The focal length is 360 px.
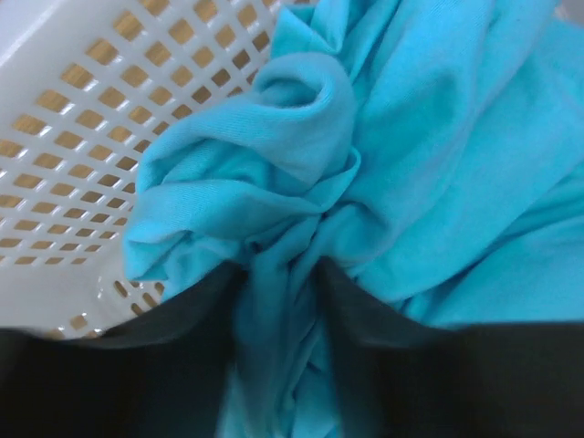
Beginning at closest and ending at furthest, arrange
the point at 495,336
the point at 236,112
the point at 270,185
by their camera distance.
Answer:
the point at 495,336 → the point at 236,112 → the point at 270,185

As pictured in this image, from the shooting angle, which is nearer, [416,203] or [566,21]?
[416,203]

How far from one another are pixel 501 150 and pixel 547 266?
0.051m

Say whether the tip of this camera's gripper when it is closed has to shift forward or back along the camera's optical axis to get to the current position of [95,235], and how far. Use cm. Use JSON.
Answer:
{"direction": "forward", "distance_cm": 2.4}

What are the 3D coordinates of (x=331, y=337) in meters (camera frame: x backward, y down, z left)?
(-0.104, 0.033, -0.011)

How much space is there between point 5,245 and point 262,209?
10.6 cm

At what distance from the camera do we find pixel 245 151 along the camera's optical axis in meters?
0.119

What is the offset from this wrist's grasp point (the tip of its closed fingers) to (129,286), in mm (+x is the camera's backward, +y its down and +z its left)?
(-52, 19, 88)

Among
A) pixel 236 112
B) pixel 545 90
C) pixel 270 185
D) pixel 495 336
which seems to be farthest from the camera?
pixel 545 90

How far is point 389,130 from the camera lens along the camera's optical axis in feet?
0.417

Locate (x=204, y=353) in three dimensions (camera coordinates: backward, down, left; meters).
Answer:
(-0.087, 0.032, 0.022)

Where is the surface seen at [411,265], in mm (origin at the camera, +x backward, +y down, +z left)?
(-147, 17, -48)

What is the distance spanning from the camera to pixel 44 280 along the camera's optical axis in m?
0.171

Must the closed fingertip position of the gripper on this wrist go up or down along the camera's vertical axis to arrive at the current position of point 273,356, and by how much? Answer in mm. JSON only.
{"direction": "down", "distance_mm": 31}

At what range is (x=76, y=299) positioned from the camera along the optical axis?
0.626 ft

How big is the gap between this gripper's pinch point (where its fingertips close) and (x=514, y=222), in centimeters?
10.7

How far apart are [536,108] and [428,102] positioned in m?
0.060

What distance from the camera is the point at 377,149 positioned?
0.430ft

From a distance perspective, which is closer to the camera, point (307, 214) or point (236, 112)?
point (236, 112)

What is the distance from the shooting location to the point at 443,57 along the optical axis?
0.111 m

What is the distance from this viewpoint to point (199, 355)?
0.082 meters

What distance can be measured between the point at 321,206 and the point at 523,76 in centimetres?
10.2

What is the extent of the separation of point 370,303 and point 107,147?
109mm

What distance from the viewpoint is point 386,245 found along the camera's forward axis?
0.133m

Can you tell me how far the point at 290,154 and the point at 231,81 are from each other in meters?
0.058

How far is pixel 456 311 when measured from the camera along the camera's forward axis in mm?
145
